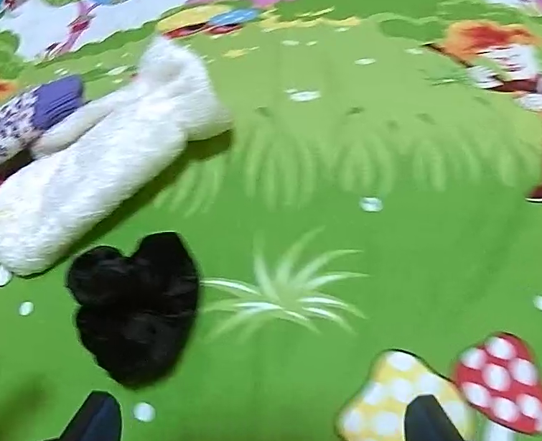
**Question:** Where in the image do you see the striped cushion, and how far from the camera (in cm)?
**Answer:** I don't see a striped cushion.

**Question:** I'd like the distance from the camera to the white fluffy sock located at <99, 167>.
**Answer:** 26.8 cm

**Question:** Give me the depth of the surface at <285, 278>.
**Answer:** 24.3 cm

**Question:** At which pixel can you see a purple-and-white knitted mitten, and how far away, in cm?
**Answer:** <16, 128>, 29.6 cm

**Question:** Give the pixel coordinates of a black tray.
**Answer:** I don't see the black tray anywhere in the frame.

